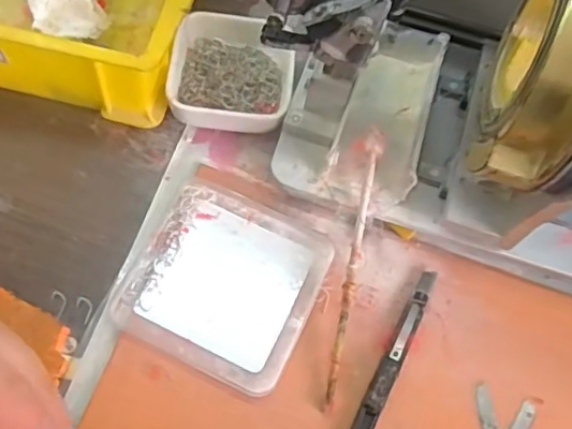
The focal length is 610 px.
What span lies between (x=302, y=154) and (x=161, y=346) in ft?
0.483

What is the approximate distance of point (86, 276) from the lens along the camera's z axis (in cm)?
36.9

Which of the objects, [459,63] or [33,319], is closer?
[33,319]

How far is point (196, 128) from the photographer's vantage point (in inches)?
16.58

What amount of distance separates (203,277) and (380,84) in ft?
0.588

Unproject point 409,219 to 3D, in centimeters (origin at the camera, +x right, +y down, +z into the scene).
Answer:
(7.6, 0.3, 38.4)

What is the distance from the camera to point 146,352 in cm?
34.9

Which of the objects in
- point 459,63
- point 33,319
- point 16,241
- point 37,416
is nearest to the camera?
point 37,416

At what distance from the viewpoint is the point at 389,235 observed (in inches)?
15.62

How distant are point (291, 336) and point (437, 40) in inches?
8.48

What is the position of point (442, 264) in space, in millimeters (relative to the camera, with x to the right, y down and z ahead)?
(99, 32, 395)

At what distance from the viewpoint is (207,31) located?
1.431 ft

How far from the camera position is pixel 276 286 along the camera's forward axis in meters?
0.375

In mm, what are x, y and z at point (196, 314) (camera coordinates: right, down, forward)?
(-53, 59, 361)

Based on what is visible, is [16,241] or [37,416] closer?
[37,416]

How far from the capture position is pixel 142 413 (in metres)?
0.334

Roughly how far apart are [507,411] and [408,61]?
23.1cm

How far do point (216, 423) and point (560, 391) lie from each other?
202 mm

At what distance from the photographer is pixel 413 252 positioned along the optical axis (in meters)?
0.396

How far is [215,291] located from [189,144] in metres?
0.108

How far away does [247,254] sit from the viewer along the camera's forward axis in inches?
15.01

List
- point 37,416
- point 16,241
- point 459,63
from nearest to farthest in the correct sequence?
point 37,416
point 16,241
point 459,63
